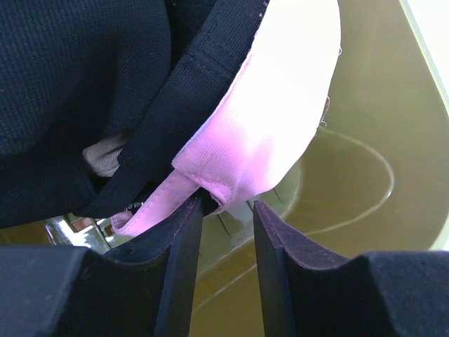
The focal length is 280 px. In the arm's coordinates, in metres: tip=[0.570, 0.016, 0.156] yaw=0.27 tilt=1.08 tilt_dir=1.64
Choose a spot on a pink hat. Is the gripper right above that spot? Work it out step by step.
Pink hat: at (262, 126)
Spot straight below the gripper: (227, 205)
Offset right in the picture ≈ 0.004 m
Offset up in the picture ≈ 0.034 m
Picture right, in the arm's axes = (cos(yaw), sin(yaw)) = (cos(0.27), sin(0.27)) = (0.964, 0.267)
Picture up, in the arm's axes = (-sin(yaw), cos(yaw)) = (-0.267, 0.964)
Move = offset right × picture right + offset up × picture up = 0.004 × (0.964, 0.267) + 0.034 × (-0.267, 0.964) = (-0.005, 0.034) m
Target = tip + move = (0.570, 0.016) + (-0.005, 0.034) = (0.565, 0.050) m
Length of the move = √((-0.005)² + 0.034²) = 0.034 m
Lined up (within 0.02 m)? 0.034 ≥ 0.02, so no
